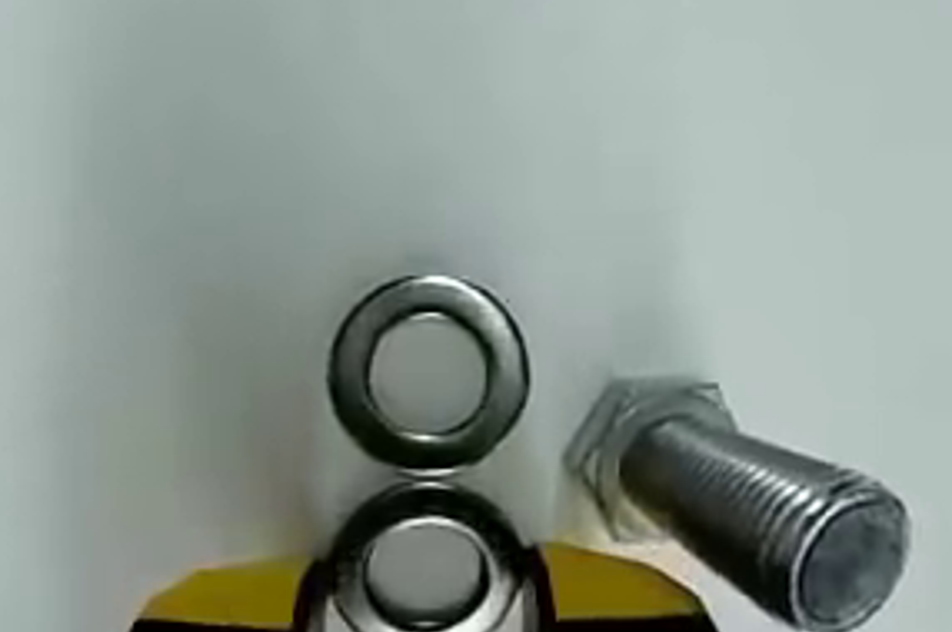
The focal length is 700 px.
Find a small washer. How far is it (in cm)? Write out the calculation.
Location: (401, 301)
Edges: (331, 374), (527, 374)
Size in pixels = 527 - 331 = 196 px
Actual size ≈ 3.6 cm
Depth = focal length · actual size / size in pixels = 700 · 3.6 / 196 = 12.9 cm
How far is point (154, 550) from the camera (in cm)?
12.6
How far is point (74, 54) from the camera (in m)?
0.135
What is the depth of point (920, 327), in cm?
12.7
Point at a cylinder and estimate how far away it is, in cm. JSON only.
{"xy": [800, 533], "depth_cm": 6.1}
